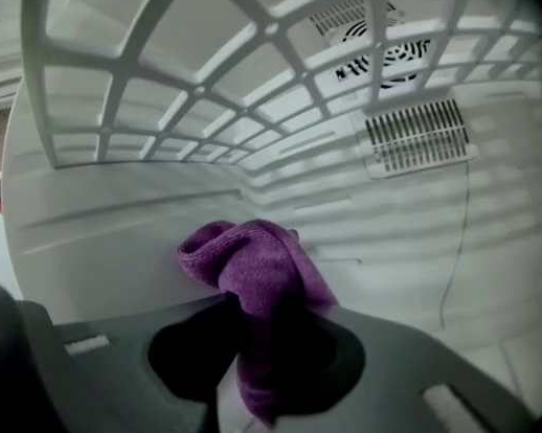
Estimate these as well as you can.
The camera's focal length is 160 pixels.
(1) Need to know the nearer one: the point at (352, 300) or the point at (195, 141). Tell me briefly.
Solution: The point at (195, 141) is in front.
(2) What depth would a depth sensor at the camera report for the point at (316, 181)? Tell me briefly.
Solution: About 5.7 inches from the camera.
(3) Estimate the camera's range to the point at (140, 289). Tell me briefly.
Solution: 2.9 inches or so.
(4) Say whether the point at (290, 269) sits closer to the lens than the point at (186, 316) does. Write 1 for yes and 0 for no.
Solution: 0
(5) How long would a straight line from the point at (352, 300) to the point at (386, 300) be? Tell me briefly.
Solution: Looks like 1.4 inches.
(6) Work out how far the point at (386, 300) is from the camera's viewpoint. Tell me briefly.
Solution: Around 5.1 inches.
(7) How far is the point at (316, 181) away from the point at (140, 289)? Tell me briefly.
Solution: Looks like 6.4 inches.
